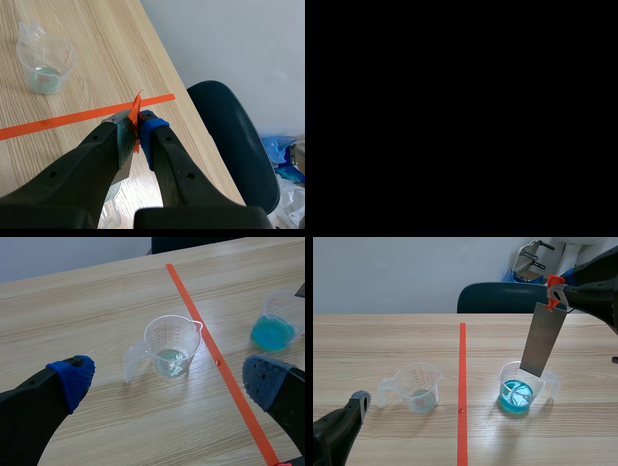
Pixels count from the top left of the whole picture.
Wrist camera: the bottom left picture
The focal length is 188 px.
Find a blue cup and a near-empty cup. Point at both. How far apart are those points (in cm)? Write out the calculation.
Blue cup: at (273, 327), depth ≈ 33.5 cm
Near-empty cup: at (170, 348), depth ≈ 39.0 cm
Gap across the image ≈ 18.5 cm
Depth gap = 39.0 − 33.5 = 5.5 cm
Straight-line distance = √(gap across the image² + depth gap²) = √(18.5² + 5.5²) = 19.3 cm
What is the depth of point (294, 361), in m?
0.368
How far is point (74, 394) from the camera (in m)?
0.094
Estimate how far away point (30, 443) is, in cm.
6.9
